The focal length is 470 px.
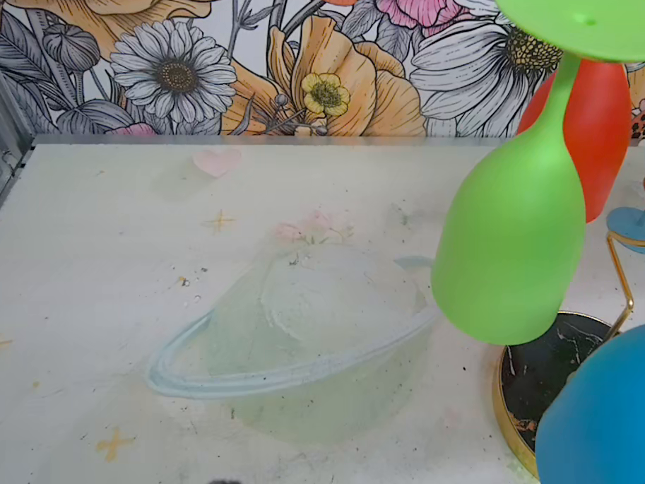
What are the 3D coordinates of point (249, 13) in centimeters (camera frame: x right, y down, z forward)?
(-7.3, -23.5, 55.8)

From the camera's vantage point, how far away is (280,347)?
0.43 metres

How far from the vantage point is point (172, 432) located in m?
0.39

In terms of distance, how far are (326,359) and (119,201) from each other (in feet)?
0.91

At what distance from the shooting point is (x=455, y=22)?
55.1cm

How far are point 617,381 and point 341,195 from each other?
0.42 m

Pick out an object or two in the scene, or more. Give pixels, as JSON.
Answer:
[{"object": "wine glass rack", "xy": [542, 358]}]

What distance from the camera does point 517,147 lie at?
8.44 inches

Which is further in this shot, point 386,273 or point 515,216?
point 386,273

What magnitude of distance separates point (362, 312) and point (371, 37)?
0.31m

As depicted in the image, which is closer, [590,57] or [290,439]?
[590,57]

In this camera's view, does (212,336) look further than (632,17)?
Yes

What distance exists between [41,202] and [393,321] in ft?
1.21

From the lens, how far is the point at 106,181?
58.0 cm

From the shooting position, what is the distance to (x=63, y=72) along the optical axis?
2.010 ft

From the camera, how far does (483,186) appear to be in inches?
8.89

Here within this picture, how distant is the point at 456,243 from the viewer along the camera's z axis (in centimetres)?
24.7

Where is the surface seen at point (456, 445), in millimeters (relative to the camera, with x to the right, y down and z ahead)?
(106, 151, 365)
